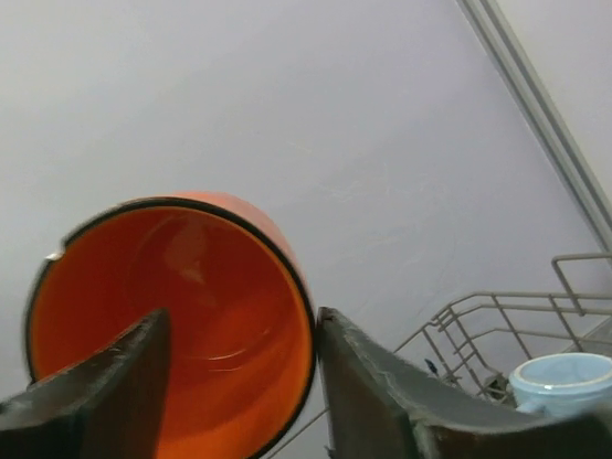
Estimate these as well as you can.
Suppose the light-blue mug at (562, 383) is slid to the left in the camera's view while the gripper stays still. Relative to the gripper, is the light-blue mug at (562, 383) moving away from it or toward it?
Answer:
toward it
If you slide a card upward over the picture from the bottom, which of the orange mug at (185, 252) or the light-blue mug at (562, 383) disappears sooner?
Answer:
the light-blue mug
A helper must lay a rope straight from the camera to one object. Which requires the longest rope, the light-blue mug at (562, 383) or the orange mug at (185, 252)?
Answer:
the light-blue mug
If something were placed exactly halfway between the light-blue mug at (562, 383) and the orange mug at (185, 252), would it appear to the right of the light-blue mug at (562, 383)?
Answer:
no
